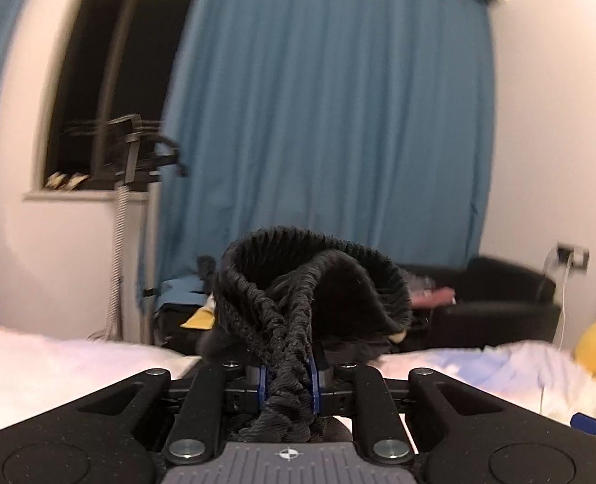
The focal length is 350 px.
Along the camera's viewing axis, pixel column 153, row 204 is 113 cm out.
Measured from the camera, pixel column 339, row 178 is 160 cm away.
Between the bed near column 39, row 349 and pixel column 322, row 213, the more distant from the lens is pixel column 322, row 213.
In the depth comparison of pixel column 143, row 249 and pixel column 377, row 16, the closer one is pixel column 143, row 249.
Relative to the camera, pixel column 202, row 114 sits at a depth of 139 cm.
The real-world distance between the bed near column 39, row 349 and pixel column 153, row 204 is approximately 77 cm.
From where the picture was taken, pixel column 365, row 222 is about 165 cm away.
